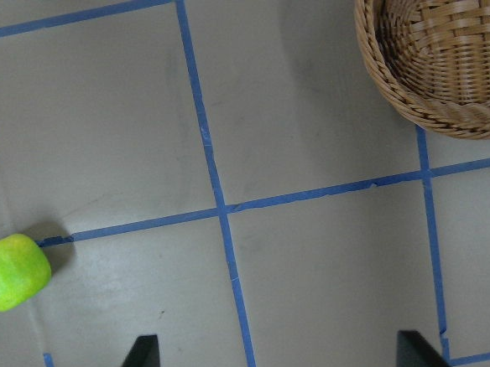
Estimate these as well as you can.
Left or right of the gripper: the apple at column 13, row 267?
For the apple at column 13, row 267, it's left.

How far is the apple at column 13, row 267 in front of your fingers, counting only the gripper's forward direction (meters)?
Roughly 0.235 m.

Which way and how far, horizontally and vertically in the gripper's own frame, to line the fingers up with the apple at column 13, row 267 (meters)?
The gripper should go 0.252 m left and 0.037 m down.

